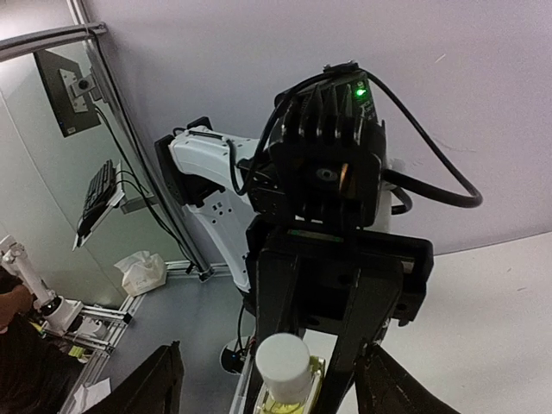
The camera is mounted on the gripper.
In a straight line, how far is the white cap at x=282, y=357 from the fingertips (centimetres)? 1.9
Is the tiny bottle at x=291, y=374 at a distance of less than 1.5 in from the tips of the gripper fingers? Yes
